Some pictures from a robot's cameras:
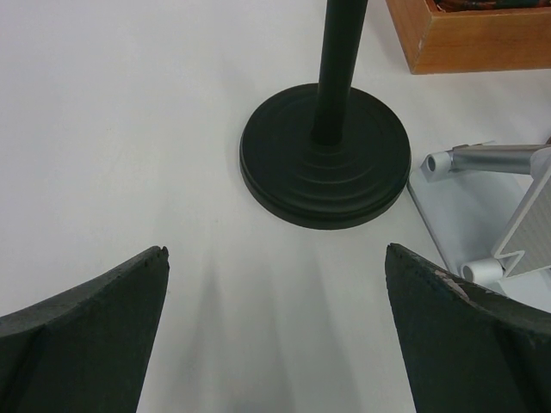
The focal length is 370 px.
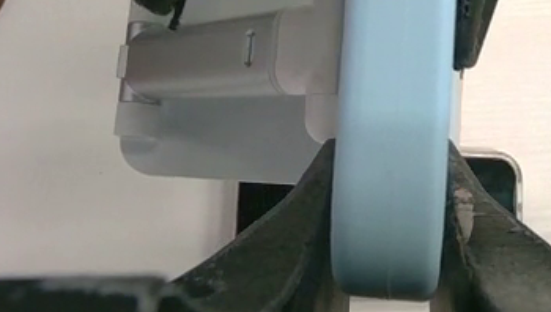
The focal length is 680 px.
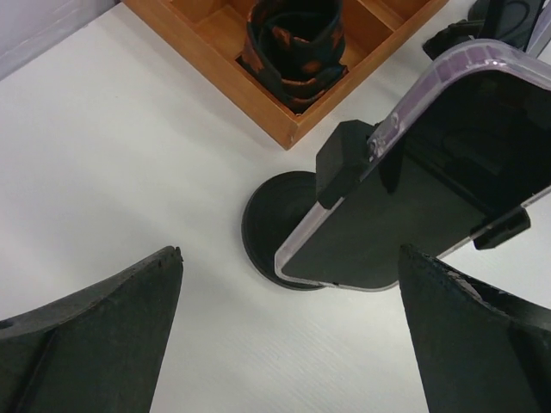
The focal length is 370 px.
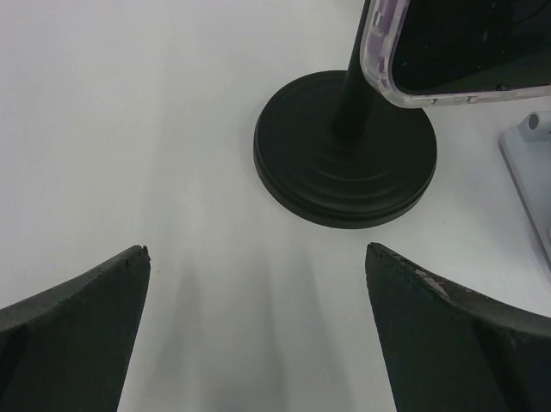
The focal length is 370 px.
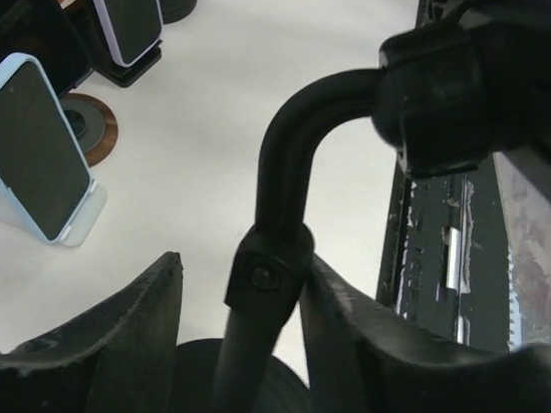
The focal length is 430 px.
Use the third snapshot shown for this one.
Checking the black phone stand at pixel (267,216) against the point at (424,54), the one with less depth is the black phone stand at pixel (267,216).
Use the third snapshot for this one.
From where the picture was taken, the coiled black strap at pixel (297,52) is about 0.317 metres away.
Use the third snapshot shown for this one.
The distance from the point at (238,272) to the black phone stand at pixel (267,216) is 0.055 metres.
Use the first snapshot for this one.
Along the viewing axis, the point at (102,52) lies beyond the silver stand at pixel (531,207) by 0.170 metres.
